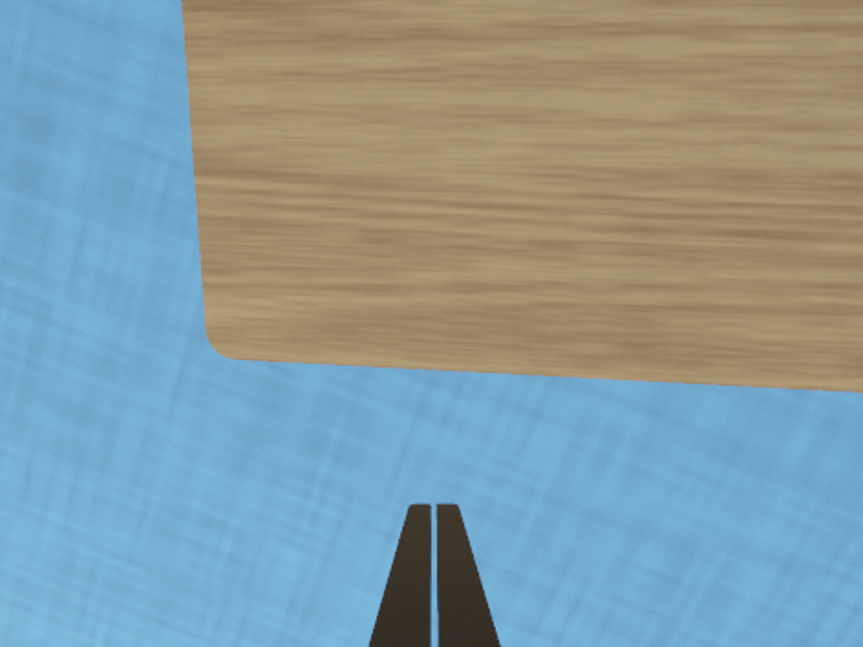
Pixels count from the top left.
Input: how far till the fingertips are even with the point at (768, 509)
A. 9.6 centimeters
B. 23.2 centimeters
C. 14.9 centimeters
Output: A.
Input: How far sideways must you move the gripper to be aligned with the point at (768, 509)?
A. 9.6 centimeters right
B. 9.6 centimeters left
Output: A.
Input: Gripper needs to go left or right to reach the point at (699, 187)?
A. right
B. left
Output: A.
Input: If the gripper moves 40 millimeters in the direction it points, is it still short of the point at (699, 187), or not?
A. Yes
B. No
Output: A.
